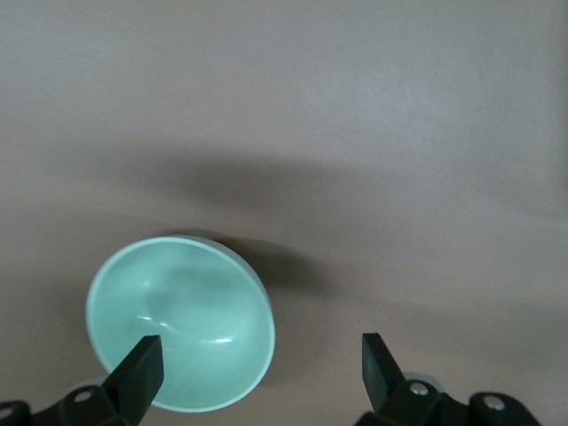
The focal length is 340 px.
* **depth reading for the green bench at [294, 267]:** not in view
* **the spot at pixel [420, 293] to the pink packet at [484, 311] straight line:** pink packet not visible
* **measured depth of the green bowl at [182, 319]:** 28.8cm
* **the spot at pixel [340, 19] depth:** 23.2cm
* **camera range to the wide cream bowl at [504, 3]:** wide cream bowl not found
